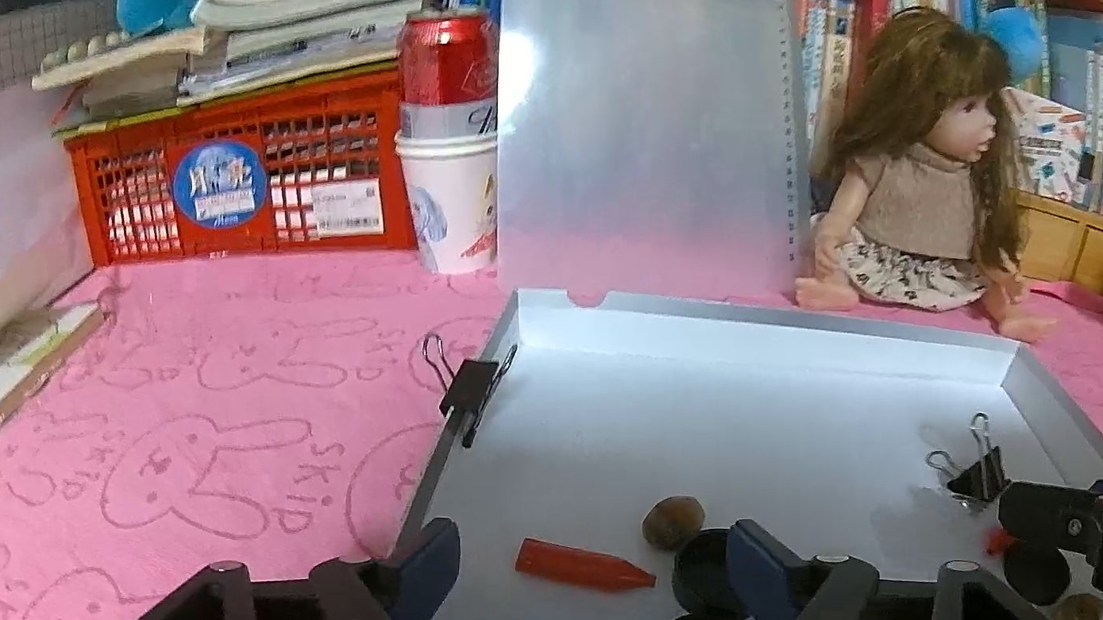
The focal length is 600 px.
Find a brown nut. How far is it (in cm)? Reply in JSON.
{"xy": [671, 521], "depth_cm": 19.9}
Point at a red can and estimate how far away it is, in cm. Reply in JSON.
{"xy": [450, 125], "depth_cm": 33.9}
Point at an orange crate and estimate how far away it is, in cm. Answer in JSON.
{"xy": [236, 188], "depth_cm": 41.7}
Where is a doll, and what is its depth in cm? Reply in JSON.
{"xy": [909, 204], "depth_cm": 37.9}
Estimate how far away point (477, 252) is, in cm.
40.3
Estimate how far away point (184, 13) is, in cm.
35.5
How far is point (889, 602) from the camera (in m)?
0.085
